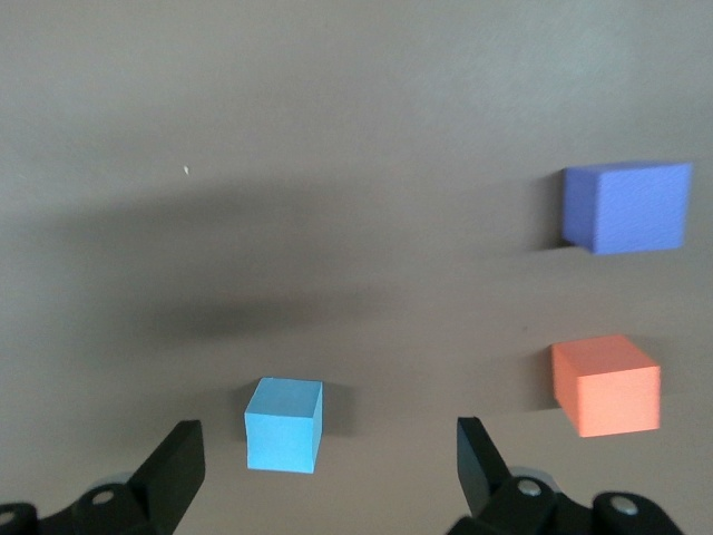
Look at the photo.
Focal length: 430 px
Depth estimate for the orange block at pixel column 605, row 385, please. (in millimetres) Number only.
353
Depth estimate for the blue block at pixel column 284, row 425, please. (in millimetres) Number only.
370
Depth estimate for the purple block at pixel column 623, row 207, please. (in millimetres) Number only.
306
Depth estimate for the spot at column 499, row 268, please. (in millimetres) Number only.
389
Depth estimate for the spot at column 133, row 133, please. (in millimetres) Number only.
372
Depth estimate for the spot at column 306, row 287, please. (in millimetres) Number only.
407
